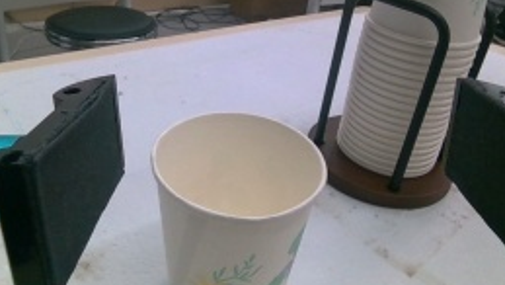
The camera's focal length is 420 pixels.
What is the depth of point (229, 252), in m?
0.151
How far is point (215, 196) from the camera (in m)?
0.200
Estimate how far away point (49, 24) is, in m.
1.171
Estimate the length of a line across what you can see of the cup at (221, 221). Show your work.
Actual size ≈ 5.4 cm
Opposite edges: (162, 221), (305, 221)
Size in the image = 305 - 162 = 143 px
